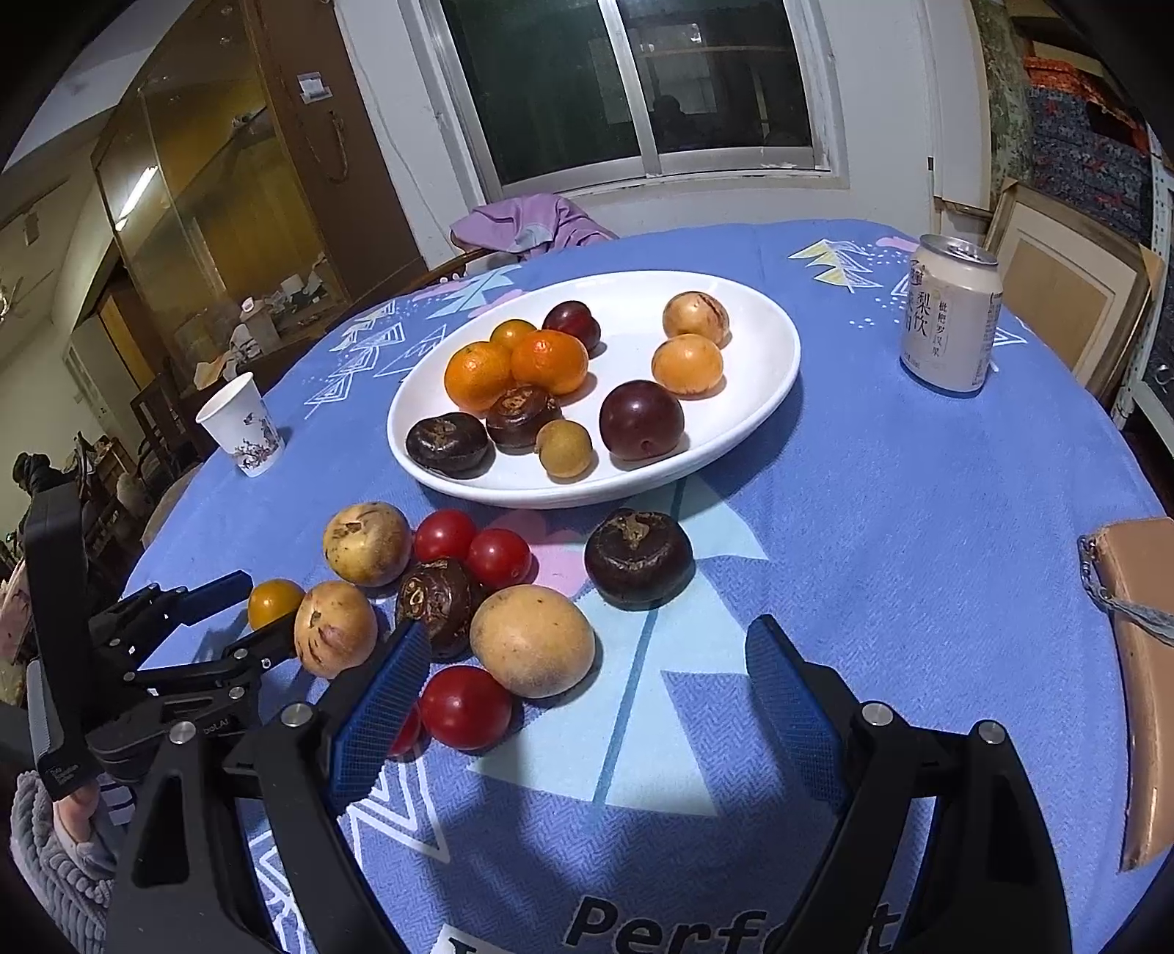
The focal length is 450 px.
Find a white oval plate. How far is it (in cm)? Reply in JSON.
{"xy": [760, 356], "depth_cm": 24.9}
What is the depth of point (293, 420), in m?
0.41
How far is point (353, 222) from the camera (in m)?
0.99
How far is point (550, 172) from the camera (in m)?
1.19
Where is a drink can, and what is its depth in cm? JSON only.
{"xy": [939, 310], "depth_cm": 18.1}
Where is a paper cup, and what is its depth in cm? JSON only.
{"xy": [238, 422], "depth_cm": 30.9}
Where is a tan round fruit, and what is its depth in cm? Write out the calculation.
Position in the image: (532, 637)
Edges: (489, 596), (576, 683)
Size in pixels = √((576 - 489)² + (683 - 596)²) = 123 px
True size ≈ 4.2 cm
Distance = focal length · true size / size in pixels = 450 · 4.2 / 123 = 15.4 cm
